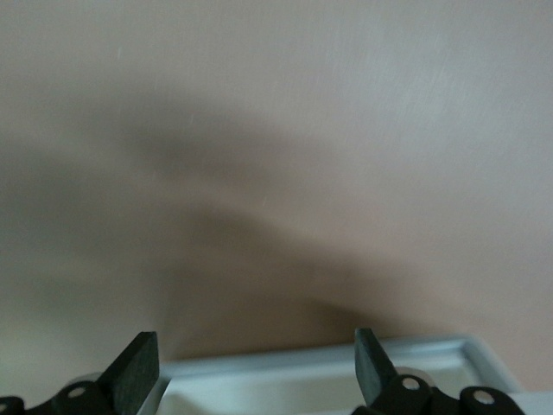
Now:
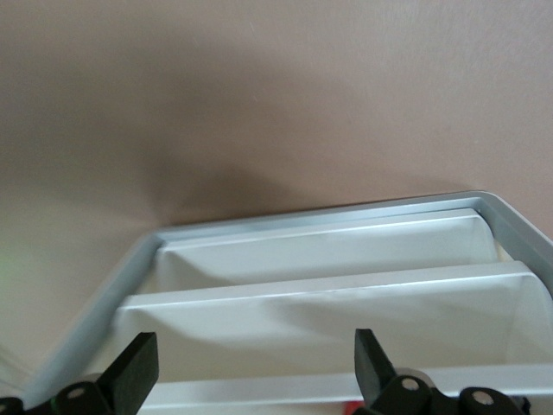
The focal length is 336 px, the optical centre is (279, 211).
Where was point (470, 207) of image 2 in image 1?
[458, 349]
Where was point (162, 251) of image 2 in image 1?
[169, 390]
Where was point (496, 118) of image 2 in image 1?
[473, 273]
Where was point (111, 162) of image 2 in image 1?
[124, 302]
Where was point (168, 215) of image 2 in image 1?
[175, 349]
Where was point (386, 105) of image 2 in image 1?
[380, 262]
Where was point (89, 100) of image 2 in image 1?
[112, 250]
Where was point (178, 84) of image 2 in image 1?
[196, 240]
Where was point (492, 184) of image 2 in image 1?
[474, 325]
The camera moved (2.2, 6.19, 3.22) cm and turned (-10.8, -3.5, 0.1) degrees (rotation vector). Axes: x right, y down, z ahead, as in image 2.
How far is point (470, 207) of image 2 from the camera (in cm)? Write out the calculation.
Same point in image 1: (458, 349)
Lens distortion: small
With the camera's turn undone = (458, 349) rotated by (10.8, 3.5, -0.1) degrees = (474, 283)
Shift in y = 283 - 207 = 76 px
Pixels from centre = 283 - 211 = 72 px
Depth = (focal length * move down - pixels from centre * move ahead) / shift = (336 * 6.19 - 72 * 3.22) / 76 = (2079.84 - 231.84) / 76 = 1848 / 76 = 24.3 cm
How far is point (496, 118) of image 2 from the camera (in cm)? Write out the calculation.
Same point in image 1: (473, 273)
Lens distortion: small
With the camera's turn undone = (473, 273) rotated by (10.8, 3.5, -0.1) degrees = (498, 210)
Shift in y = 210 - 118 = 92 px
Pixels from centre = 210 - 211 = -1 px
Depth = (focal length * move down - pixels from centre * move ahead) / shift = (336 * 6.19 - (-1) * 3.22) / 92 = (2079.84 - (-3.22)) / 92 = 2083.06 / 92 = 22.6 cm
